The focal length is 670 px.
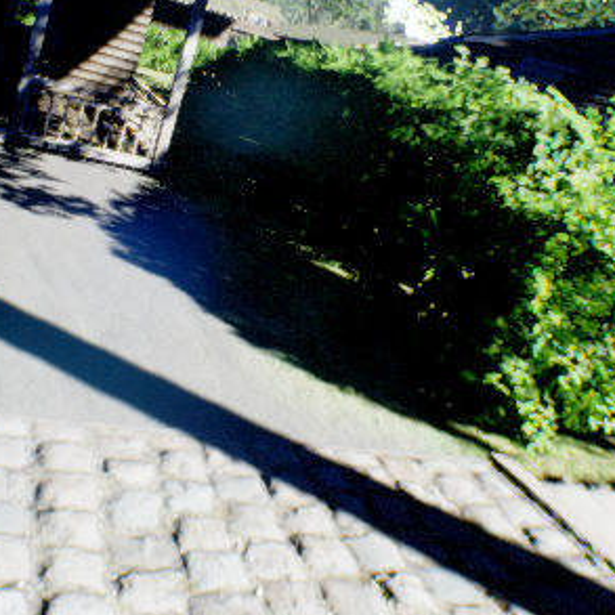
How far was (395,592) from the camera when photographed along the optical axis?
406 cm

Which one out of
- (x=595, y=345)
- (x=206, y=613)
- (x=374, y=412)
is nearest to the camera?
(x=206, y=613)

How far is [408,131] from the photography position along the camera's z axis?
615 centimetres

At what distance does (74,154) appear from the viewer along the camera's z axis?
35.5ft

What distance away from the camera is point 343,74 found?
31.3ft

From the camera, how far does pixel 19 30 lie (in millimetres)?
22072

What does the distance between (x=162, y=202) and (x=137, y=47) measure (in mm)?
7016

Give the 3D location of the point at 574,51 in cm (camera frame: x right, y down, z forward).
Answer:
(710, -700, 1837)

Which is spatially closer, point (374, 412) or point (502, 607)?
point (502, 607)

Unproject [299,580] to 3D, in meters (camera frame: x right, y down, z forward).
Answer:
(-0.08, 1.36, 3.85)

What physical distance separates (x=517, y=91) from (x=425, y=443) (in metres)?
3.22

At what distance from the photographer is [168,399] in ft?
16.5

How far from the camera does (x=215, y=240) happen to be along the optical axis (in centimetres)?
906

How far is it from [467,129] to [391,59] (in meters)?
2.03

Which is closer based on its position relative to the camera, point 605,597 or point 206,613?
point 206,613

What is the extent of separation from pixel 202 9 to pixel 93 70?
17.8ft

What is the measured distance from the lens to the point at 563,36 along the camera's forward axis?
17.8m

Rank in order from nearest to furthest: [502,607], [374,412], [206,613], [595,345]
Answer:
[206,613] < [502,607] < [374,412] < [595,345]

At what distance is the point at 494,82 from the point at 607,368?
263 centimetres

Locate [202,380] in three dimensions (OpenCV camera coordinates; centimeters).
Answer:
(-86, 54, 547)

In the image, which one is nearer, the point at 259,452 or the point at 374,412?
the point at 259,452

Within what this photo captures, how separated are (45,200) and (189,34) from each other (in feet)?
14.1

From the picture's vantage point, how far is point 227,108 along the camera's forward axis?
27.0 meters
